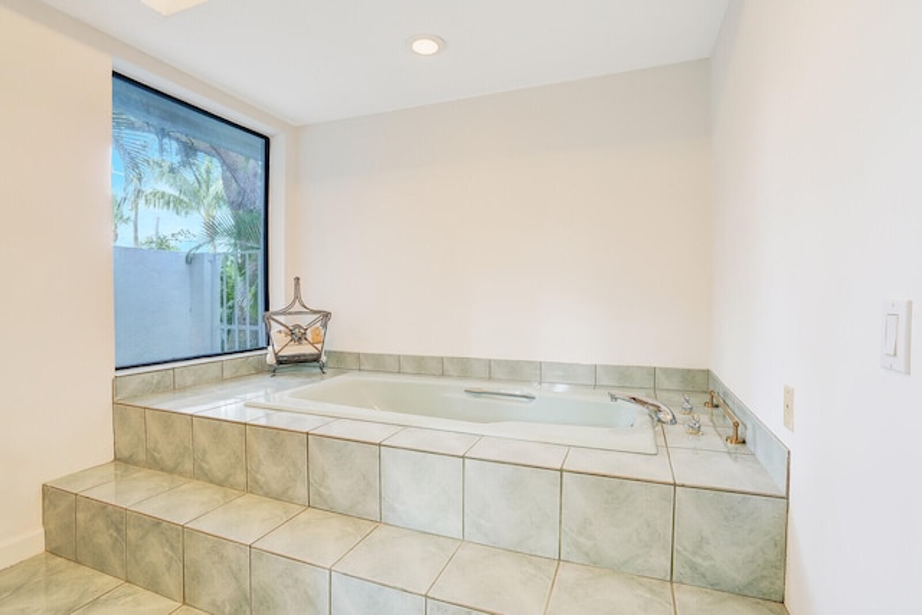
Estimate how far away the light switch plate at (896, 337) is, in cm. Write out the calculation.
Opposite edges: (897, 300), (895, 372)
Real span: about 11.3 cm
Apparent span = sqrt((897 - 895)^2 + (372 - 300)^2) = 72 px
Focal length: about 420 px
Distance from the camera = focal length * real span / apparent span = 420 * 11.3 / 72 = 65.9 cm
